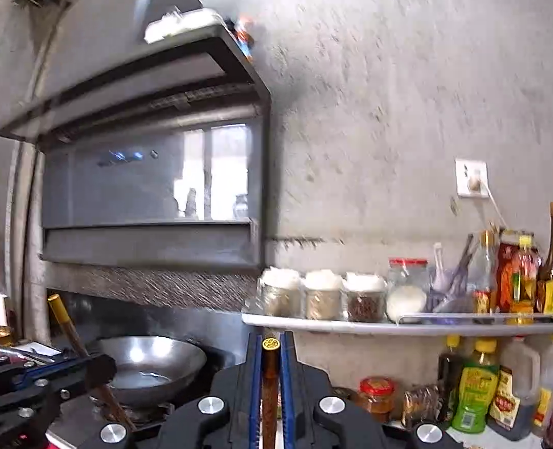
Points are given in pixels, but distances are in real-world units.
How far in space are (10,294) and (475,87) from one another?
1.811 m

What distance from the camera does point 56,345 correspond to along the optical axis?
1003 millimetres

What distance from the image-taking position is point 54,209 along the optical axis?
0.957 metres

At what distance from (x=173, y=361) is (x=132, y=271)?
0.313 m

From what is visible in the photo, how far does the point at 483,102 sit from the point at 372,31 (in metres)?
0.362

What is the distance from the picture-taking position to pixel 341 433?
6.3 cm

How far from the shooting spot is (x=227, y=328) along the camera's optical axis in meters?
0.798

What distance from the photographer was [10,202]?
993 mm

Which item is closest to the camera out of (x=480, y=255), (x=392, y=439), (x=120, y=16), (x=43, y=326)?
(x=392, y=439)

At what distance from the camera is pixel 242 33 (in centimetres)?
80.4

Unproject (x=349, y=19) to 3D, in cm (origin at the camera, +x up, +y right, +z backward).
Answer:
(61.7, 21.4, -77.9)

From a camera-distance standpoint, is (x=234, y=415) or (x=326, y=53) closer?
(x=234, y=415)

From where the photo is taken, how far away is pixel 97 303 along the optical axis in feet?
3.061

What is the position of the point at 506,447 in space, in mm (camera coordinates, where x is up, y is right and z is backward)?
(-481, 538, -436)

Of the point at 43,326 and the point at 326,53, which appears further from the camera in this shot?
the point at 43,326

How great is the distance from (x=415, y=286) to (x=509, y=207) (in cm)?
34.6

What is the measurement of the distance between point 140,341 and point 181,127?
611 mm

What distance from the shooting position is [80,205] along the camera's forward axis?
914mm

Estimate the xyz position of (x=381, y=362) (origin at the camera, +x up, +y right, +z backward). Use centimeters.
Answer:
(-32.9, 26.1, -68.8)

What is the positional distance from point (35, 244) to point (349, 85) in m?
1.325

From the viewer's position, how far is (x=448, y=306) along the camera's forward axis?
0.574 m

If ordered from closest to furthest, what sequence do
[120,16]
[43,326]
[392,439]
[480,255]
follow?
1. [392,439]
2. [480,255]
3. [120,16]
4. [43,326]

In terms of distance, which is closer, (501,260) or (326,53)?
(501,260)
